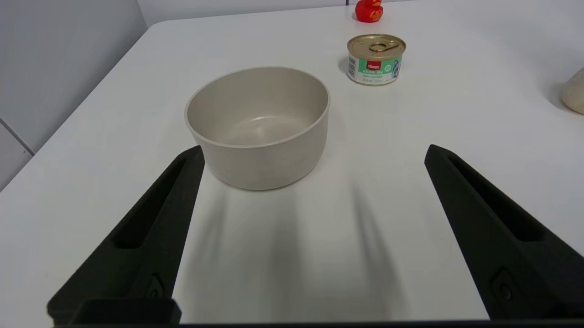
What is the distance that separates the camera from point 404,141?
0.882ft

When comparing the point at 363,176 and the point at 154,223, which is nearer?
the point at 154,223

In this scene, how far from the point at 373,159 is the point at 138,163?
213mm

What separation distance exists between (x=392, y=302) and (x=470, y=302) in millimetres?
43

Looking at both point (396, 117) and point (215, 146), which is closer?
point (215, 146)

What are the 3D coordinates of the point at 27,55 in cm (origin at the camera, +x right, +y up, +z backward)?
(-27.9, 11.7, -30.3)

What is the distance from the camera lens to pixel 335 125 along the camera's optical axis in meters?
0.292

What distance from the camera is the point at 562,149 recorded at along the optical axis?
9.75 inches

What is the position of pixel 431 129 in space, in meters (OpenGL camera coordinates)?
(0.128, 0.037, -0.278)

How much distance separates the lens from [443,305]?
0.165m

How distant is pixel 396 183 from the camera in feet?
0.764

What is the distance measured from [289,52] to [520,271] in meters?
0.409

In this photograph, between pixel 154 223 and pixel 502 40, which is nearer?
pixel 154 223

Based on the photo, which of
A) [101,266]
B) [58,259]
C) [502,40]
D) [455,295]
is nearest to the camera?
[101,266]

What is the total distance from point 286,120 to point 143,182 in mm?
141

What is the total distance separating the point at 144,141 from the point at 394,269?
0.256 meters

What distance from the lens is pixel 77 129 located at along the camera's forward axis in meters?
0.318

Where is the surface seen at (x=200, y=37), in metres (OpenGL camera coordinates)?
(-0.160, 0.219, -0.491)

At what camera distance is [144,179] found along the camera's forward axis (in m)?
0.254

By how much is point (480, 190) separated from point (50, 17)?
46.2 centimetres

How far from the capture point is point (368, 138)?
0.900 ft

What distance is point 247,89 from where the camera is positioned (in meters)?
0.274

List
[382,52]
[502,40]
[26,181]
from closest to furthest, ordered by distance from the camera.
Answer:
[26,181]
[382,52]
[502,40]
